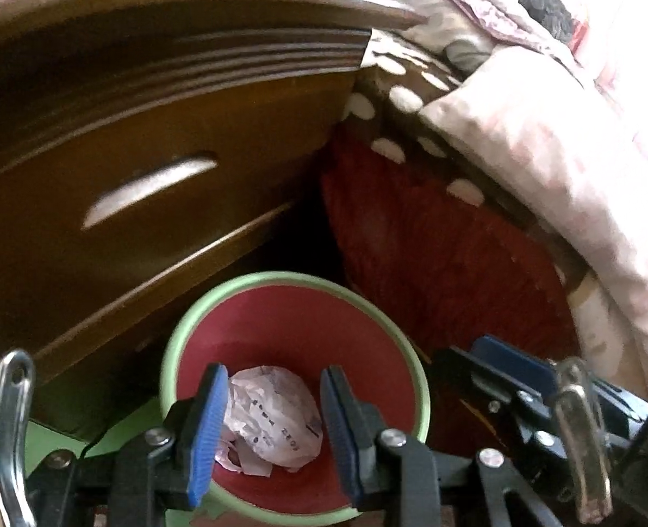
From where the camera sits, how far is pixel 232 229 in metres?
0.292

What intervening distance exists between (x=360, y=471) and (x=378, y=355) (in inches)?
11.56

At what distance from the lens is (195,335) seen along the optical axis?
27.7 cm

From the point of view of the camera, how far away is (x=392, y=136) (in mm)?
289

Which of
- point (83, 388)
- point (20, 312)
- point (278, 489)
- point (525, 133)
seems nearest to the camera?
point (20, 312)

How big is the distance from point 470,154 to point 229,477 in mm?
458

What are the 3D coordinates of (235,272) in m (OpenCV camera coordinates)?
(-0.094, 0.009, 0.347)

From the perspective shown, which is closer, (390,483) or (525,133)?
(390,483)

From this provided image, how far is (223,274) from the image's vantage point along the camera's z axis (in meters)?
0.330

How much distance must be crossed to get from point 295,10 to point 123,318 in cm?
25.5

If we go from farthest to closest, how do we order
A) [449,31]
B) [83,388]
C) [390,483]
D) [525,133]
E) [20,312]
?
[449,31] > [83,388] > [525,133] > [20,312] > [390,483]

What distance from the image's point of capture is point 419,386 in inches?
11.84

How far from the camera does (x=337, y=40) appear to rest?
0.201 meters

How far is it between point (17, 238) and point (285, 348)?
1.140ft

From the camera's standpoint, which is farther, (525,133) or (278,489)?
(278,489)

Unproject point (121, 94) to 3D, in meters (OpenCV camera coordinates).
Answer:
(-0.086, -0.078, 0.115)

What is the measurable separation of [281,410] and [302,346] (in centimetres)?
8.9

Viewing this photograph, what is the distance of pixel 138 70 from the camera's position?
0.113 meters

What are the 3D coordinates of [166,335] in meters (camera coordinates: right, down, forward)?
(-0.168, 0.077, 0.323)

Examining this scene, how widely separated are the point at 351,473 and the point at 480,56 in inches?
16.89

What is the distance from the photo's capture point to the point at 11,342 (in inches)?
5.66

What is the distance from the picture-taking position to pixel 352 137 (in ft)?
1.029

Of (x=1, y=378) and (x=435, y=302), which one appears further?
(x=435, y=302)
